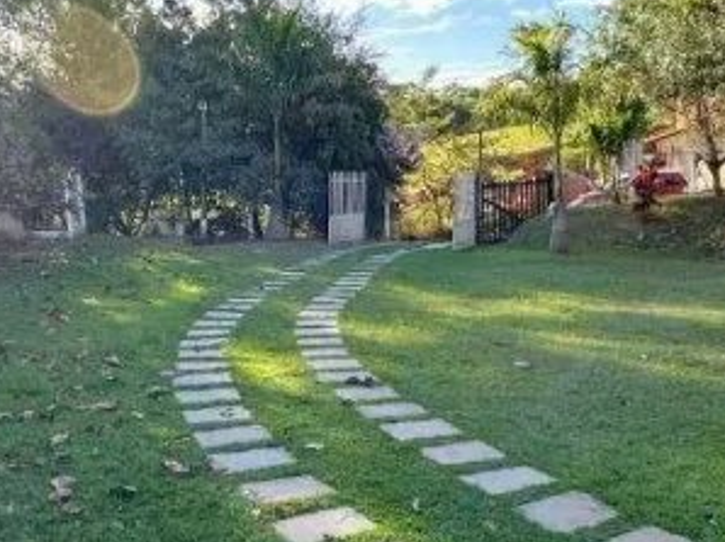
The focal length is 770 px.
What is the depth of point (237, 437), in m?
3.71
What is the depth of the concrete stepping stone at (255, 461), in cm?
343.0
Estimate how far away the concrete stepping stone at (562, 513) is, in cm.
294.9
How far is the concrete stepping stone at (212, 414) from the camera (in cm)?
402.7
